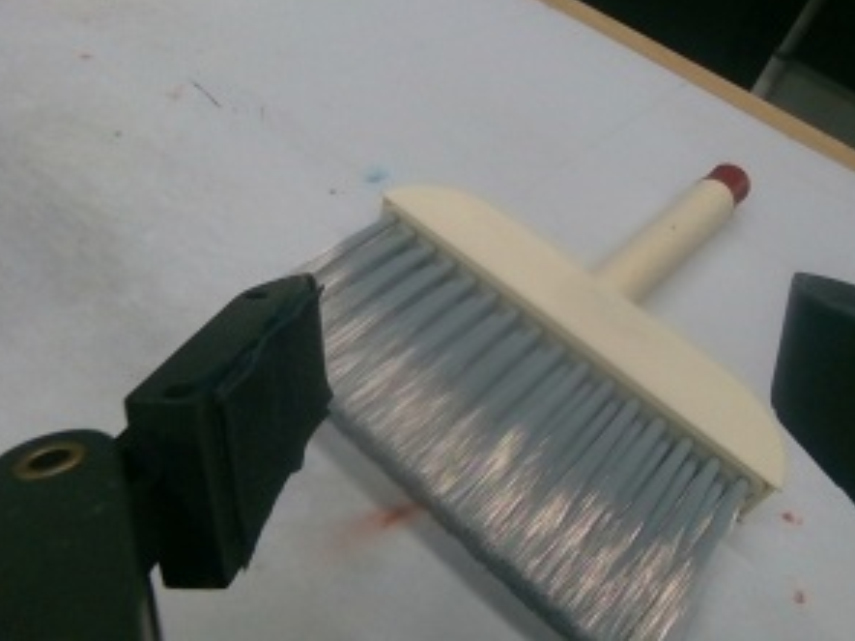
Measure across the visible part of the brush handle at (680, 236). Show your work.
Real size: about 2.0 cm
Edge pixels: (662, 215), (692, 250)
Size in pixels = sqrt((692 - 662)^2 + (250 - 215)^2) = 46 px
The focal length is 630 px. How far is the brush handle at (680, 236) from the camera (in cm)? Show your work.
Distance = focal length * real size / size in pixels = 630 * 2.0 / 46 = 27.4 cm
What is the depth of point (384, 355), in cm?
18.6
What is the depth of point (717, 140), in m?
0.385
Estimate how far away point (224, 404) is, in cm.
6.7
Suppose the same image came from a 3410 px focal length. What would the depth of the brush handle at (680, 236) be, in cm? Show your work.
Distance = focal length * real size / size in pixels = 3410 * 2.0 / 46 = 148.3 cm
